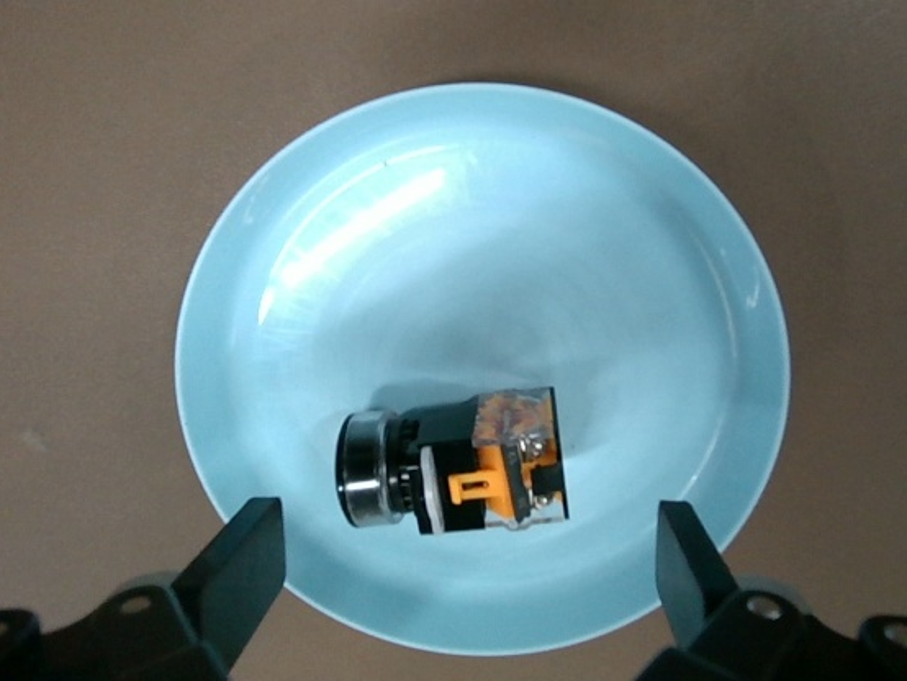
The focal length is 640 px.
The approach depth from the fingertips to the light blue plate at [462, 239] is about 3 centimetres.
